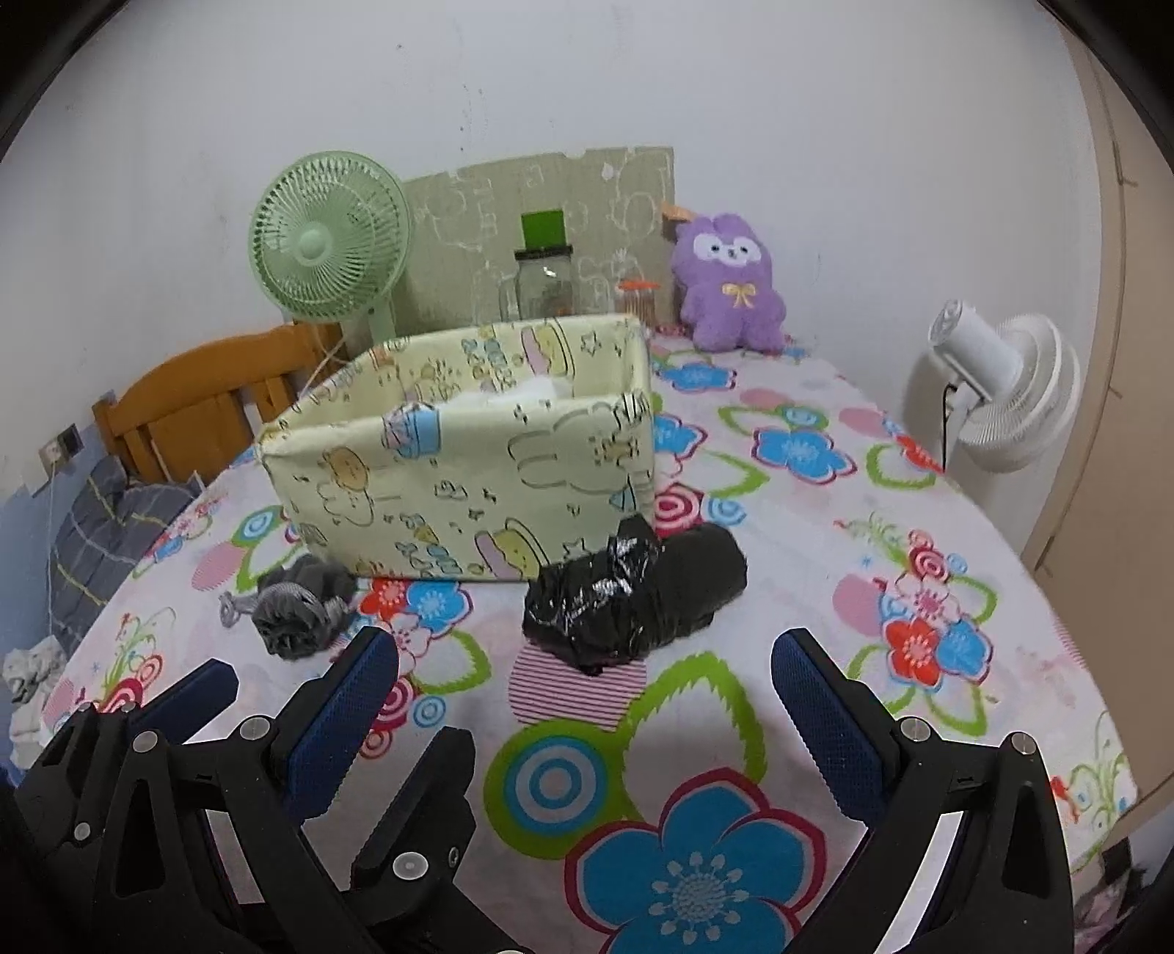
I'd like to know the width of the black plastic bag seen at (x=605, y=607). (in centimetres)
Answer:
4.7 cm
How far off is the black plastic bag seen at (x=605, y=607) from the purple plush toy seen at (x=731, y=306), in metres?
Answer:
0.450 m
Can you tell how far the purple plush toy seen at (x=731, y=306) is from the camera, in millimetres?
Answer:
484 mm
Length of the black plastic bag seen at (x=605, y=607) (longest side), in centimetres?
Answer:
9.8 cm
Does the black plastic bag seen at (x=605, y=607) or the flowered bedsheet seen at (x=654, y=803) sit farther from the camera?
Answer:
the black plastic bag
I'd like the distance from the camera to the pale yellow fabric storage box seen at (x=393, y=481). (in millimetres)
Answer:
190 mm
